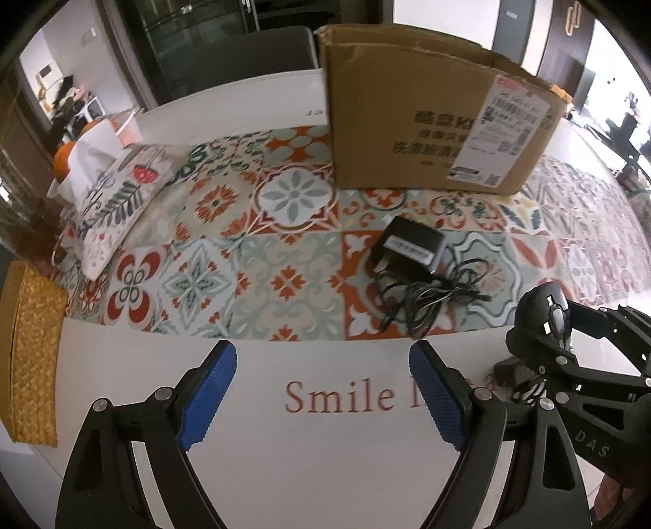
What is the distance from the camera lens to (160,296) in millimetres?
215

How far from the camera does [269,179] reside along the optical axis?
0.874ft

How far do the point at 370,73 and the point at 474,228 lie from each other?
0.180 m

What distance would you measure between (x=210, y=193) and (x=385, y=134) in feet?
0.681

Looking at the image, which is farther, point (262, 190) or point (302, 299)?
point (262, 190)

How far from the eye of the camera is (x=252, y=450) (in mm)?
155

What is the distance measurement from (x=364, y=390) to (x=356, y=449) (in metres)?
0.048

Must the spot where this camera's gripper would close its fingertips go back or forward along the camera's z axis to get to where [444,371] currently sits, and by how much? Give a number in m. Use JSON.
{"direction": "back", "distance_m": 0.047}

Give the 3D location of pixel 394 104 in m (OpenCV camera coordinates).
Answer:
(0.056, -0.135, 0.157)

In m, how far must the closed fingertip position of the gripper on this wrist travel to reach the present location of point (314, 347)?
0.061

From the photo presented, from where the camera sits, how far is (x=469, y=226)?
22.5 centimetres

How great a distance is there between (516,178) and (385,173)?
16.4cm

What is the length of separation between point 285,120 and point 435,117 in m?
0.249

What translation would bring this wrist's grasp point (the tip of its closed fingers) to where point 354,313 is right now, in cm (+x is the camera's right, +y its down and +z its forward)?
(2.5, -0.6, 6.7)

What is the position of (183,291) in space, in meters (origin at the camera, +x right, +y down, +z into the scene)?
(-0.135, 0.015, 0.216)

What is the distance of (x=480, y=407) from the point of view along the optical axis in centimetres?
6.2

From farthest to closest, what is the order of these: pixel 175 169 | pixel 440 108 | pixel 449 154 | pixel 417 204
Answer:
pixel 175 169 > pixel 417 204 > pixel 449 154 > pixel 440 108

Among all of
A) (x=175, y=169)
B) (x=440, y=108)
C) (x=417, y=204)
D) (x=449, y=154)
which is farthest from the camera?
(x=175, y=169)

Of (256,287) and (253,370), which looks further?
(256,287)

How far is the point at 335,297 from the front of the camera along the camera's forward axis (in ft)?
0.668

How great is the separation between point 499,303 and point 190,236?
31.8 cm

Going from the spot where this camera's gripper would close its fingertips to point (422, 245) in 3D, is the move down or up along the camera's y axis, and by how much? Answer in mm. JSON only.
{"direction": "up", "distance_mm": 58}

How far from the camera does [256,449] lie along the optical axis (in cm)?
15.6

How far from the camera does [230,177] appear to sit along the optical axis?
0.277m

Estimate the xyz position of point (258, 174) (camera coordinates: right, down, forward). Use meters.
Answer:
(-0.076, -0.122, 0.274)

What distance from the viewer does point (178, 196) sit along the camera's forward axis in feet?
0.901

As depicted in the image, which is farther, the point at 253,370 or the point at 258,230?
the point at 258,230
